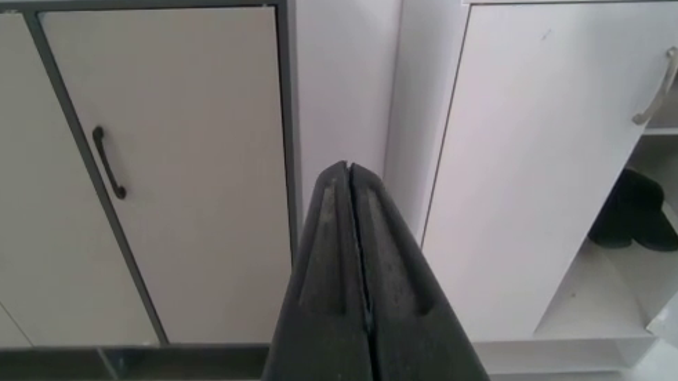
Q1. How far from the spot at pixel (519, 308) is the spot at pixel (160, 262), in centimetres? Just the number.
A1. 56.1

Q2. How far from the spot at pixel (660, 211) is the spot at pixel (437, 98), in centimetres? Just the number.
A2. 47.0

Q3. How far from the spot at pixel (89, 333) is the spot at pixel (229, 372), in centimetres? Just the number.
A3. 26.2

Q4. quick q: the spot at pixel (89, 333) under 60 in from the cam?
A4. yes

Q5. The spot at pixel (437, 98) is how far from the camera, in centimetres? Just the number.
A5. 53.1

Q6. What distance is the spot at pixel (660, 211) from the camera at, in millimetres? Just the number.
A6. 740

